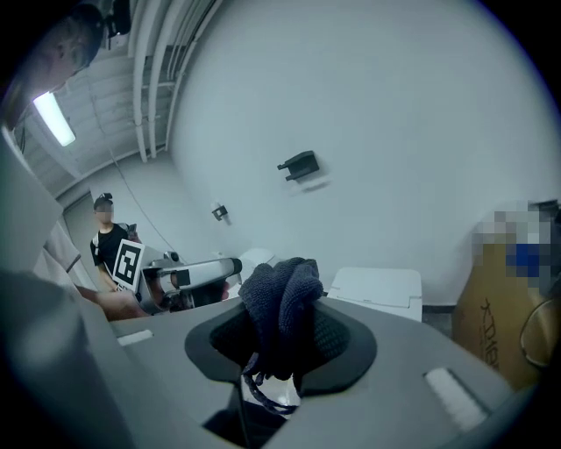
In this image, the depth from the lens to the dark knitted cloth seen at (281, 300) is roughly 82 millimeters.
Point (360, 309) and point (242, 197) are 1178 millimeters apart.
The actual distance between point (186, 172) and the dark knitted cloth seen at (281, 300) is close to 2317 millimeters.
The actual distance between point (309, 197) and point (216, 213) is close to 1150 millimeters.
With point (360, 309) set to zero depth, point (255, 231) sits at 1199 millimeters.
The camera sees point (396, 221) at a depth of 497 millimeters.
